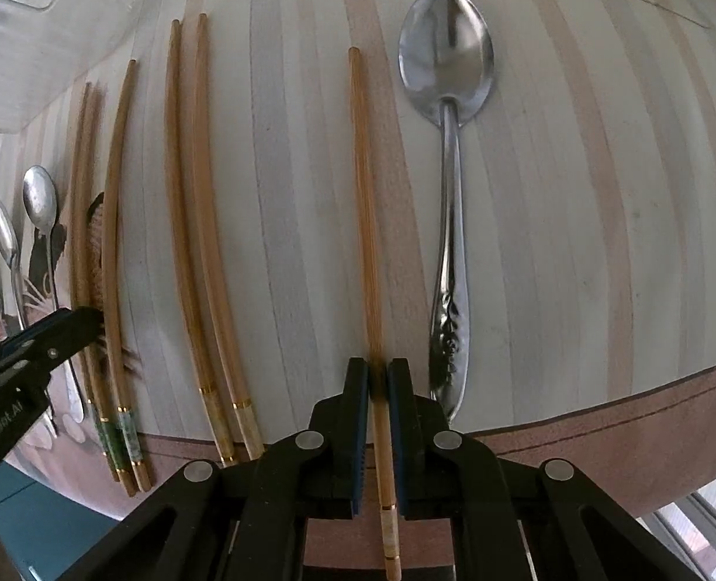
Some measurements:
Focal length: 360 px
the spot at pixel 450,9 depth (meters) ... 0.11
estimated 3D distance, the spot at pixel 293,17 to the spot at pixel 519,263 (meters) ... 0.14
farther object (the spot at pixel 519,263 | the spot at pixel 200,259) ... spot at pixel 200,259
more distant: the spot at pixel 277,553 or the spot at pixel 293,17 ... spot at pixel 293,17
